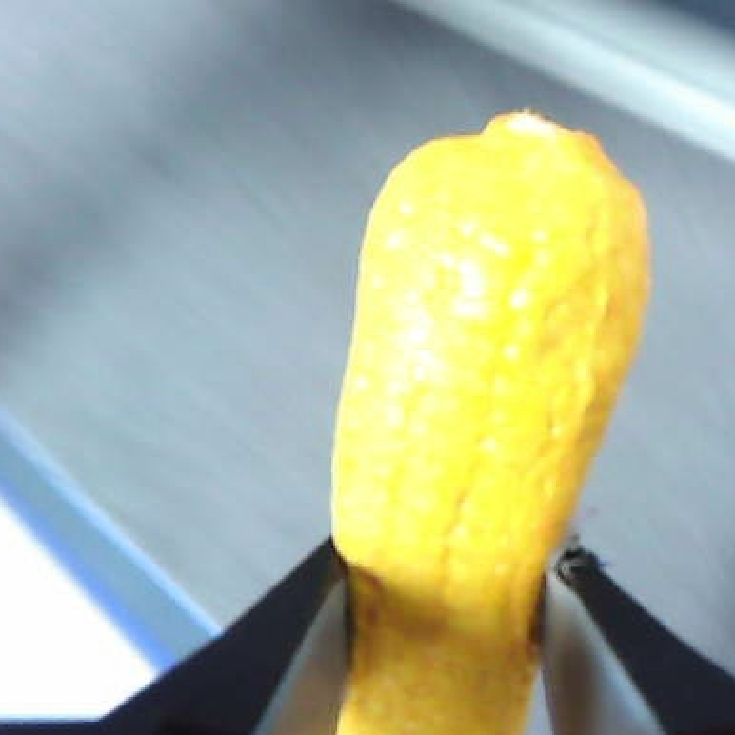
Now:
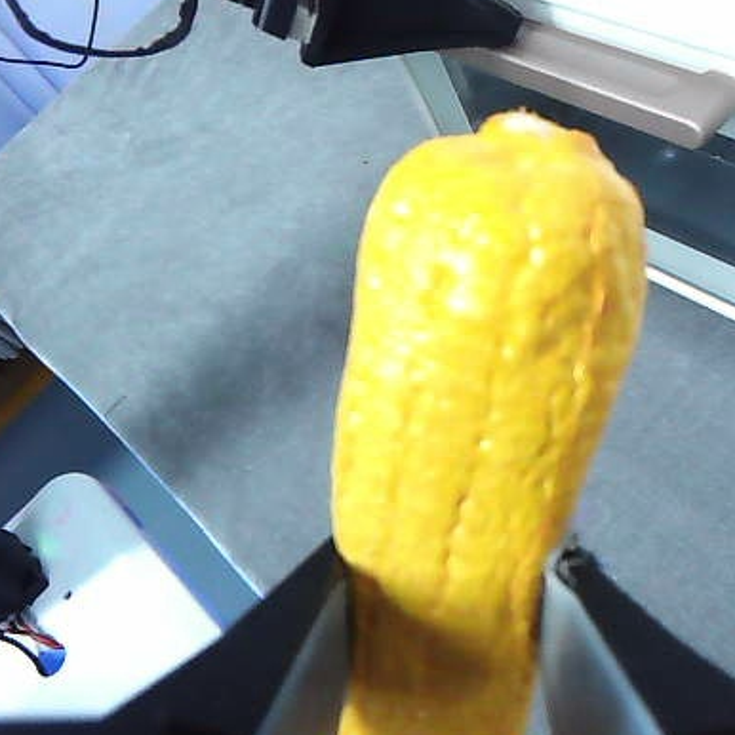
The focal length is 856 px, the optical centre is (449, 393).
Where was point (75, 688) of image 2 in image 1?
out of view
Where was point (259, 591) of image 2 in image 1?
[88, 506]
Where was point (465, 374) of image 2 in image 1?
moved
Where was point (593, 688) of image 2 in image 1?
on the gripper
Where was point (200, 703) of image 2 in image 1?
on the gripper
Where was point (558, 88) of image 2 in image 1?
out of view
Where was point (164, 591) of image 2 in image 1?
out of view
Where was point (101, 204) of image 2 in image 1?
out of view
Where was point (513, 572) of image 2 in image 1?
moved
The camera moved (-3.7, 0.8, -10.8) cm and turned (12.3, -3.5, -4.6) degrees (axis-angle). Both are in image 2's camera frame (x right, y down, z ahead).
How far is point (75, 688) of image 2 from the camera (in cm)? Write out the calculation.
Same point in image 1: out of view, so can't triangulate
Depth ~ 48.4 cm
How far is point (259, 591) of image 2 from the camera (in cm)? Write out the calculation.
Same point in image 1: (88, 506)
Lens distortion: small
With the camera's turn undone = (88, 506) rotated by (-12.3, 3.5, 4.6) degrees = (117, 667)
Parallax in x = 117 - 259 = -142 px
Pixels from centre = 117 - 449 = -332 px
Depth = (focal length * move right - pixels from centre * move ahead) / parallax = (856 * (-3.7) - (-332) * (-10.8)) / (-142) = (-3167.2 - 3585.6) / (-142) = -6752.8 / (-142) = 47.6 cm
